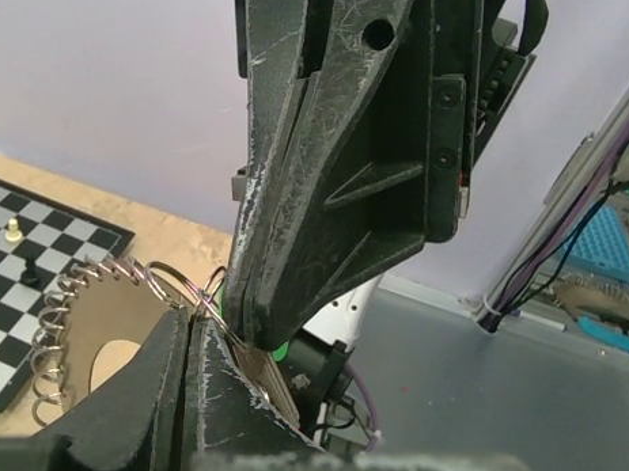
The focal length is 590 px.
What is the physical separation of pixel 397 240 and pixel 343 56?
5.8 cm

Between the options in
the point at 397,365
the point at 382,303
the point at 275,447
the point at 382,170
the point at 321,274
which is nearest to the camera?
the point at 275,447

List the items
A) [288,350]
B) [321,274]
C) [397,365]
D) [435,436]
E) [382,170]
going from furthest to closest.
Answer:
[397,365] > [435,436] > [288,350] > [382,170] > [321,274]

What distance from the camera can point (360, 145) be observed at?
16.4 cm

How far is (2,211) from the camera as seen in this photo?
2.468 ft

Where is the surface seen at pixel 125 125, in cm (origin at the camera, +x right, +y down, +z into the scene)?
(-28.1, -16.4, 83.4)

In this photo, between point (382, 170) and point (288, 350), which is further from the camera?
point (288, 350)

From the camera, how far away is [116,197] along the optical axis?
869mm

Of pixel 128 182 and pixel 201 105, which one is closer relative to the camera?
pixel 201 105

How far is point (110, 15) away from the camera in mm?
741

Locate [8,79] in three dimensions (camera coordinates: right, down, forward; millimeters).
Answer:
(-460, -237, 816)

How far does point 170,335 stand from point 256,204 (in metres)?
0.036

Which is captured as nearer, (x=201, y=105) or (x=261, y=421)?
(x=261, y=421)

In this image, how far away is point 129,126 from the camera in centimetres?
83.5

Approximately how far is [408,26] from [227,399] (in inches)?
4.65

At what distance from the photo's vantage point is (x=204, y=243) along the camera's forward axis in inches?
33.79

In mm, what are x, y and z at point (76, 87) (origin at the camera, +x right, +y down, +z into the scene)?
(-348, -217, 809)

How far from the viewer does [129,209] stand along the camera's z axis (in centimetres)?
86.1

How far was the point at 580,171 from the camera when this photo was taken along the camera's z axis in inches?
29.11

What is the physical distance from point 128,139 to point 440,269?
503mm

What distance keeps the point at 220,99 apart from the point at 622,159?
490 mm

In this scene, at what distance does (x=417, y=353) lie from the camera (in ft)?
2.681

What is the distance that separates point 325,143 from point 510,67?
7.46 inches
